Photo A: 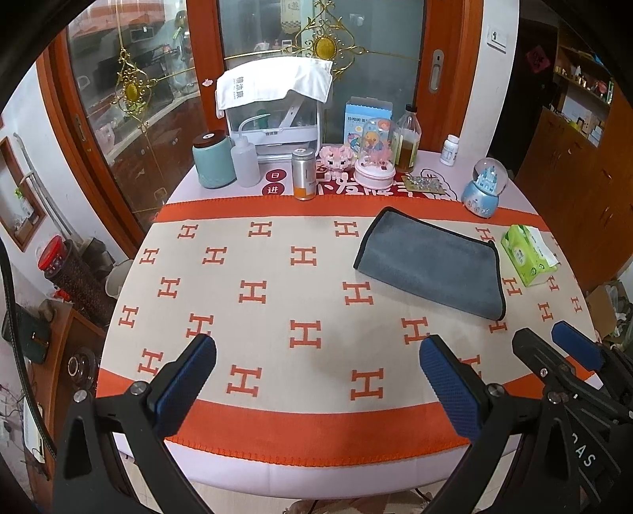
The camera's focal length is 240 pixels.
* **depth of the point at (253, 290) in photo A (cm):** 40
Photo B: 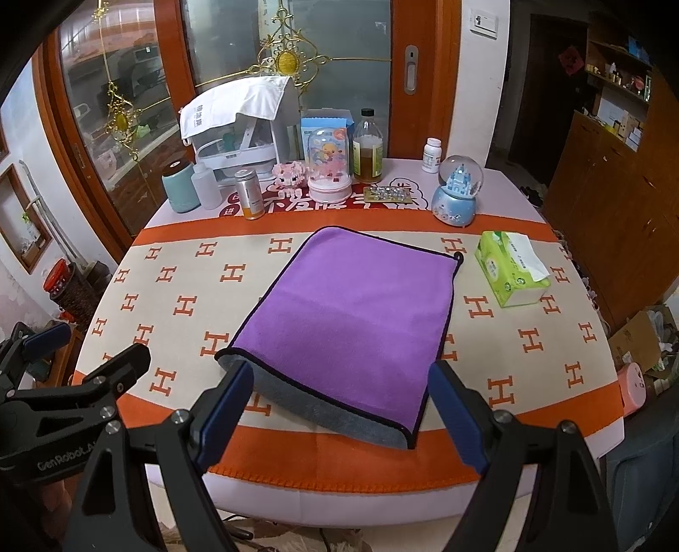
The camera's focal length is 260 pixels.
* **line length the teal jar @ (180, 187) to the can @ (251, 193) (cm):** 24
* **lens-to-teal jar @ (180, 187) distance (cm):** 55
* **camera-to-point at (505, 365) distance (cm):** 33
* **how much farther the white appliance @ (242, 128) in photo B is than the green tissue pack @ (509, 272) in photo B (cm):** 18
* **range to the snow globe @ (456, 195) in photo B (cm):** 47
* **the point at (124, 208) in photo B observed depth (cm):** 90
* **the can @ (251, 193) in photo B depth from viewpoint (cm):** 51
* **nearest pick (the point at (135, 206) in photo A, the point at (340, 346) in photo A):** point at (340, 346) in photo A
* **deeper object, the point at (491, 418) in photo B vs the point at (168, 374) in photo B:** point at (168, 374) in photo B
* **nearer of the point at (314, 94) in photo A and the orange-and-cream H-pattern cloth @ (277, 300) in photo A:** orange-and-cream H-pattern cloth @ (277, 300) in photo A
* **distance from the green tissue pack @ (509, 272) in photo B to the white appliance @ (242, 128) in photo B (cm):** 68
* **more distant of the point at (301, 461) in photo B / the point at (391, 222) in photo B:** point at (391, 222) in photo B
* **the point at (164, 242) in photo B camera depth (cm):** 54
